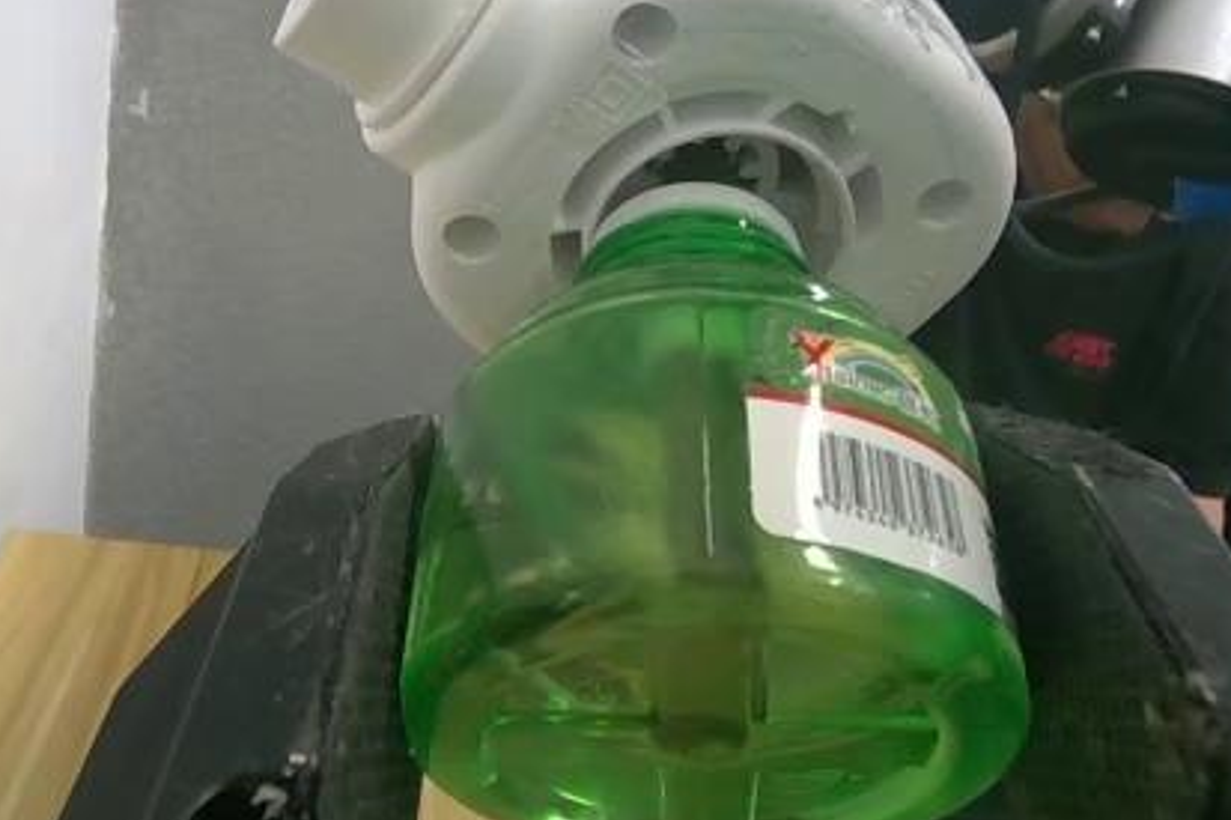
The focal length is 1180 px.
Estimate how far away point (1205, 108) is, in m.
0.30
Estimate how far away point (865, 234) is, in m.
0.12
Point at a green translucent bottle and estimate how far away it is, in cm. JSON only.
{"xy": [710, 636], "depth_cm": 6.7}
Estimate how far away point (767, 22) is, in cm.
10.2
